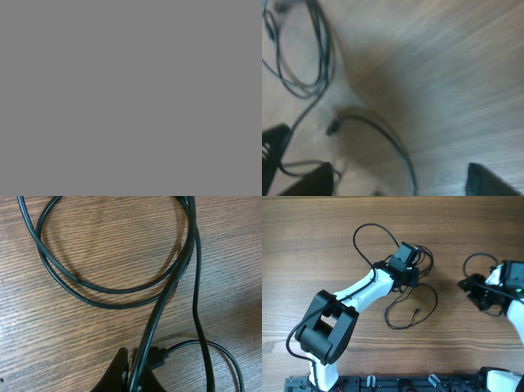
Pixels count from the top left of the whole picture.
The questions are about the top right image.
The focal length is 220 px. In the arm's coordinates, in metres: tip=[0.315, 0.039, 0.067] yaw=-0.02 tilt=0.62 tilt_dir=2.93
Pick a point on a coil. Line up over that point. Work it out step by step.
Coil: pixel (323, 46)
Spot straight below the gripper: (466, 114)
Gap right in the picture ≈ -0.155 m
Gap up in the picture ≈ 0.037 m
Picture right, in the arm's axes = (cos(yaw), sin(yaw)) = (cos(-0.02), sin(-0.02)) = (1.000, -0.020)
Picture up, in the arm's axes = (-sin(yaw), cos(yaw)) = (0.020, 1.000)
Move = gap right · picture right + gap up · picture up = -0.155 · (1.000, -0.020) + 0.037 · (0.020, 1.000) = (-0.154, 0.040) m
Goal = tip + move = (0.315, 0.039) + (-0.154, 0.040) = (0.161, 0.079) m
Distance to move = √((-0.154)² + 0.040²) = 0.159 m
Lined up before moving (within 0.02 m)? 0.159 ≥ 0.02, so no
